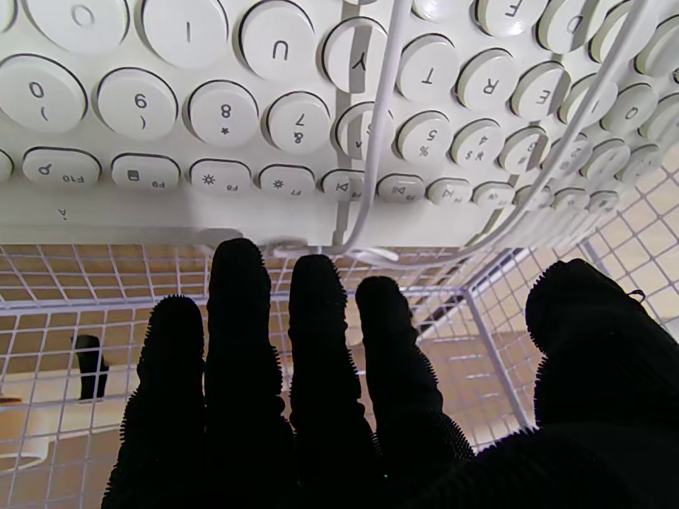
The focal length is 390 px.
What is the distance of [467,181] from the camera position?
133mm

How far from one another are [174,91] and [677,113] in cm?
16.0

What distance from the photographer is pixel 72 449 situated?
319 mm

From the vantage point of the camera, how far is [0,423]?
29.7cm

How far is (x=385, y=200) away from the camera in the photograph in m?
0.132

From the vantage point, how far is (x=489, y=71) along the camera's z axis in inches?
3.99

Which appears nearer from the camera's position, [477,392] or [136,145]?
[136,145]

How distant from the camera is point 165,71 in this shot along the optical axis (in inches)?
3.47

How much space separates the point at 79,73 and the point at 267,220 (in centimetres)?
6.0

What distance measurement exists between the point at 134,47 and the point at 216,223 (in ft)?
0.178

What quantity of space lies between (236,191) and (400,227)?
0.203 feet

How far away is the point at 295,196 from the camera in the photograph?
0.404ft

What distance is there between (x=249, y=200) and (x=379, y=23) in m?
0.061

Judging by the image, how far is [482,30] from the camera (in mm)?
95

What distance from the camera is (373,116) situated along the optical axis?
105 mm

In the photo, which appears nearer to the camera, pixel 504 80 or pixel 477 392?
pixel 504 80

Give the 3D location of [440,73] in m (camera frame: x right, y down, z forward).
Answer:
(0.027, -0.048, 0.100)

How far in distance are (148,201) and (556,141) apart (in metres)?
0.130

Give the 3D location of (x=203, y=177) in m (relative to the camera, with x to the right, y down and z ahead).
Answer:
(-0.038, -0.022, 0.110)

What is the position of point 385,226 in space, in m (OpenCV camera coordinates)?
(0.017, -0.010, 0.143)

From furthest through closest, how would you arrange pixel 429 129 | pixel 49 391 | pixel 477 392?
pixel 477 392, pixel 49 391, pixel 429 129

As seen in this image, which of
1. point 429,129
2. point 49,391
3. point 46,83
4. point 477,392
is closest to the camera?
point 46,83

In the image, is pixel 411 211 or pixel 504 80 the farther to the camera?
pixel 411 211
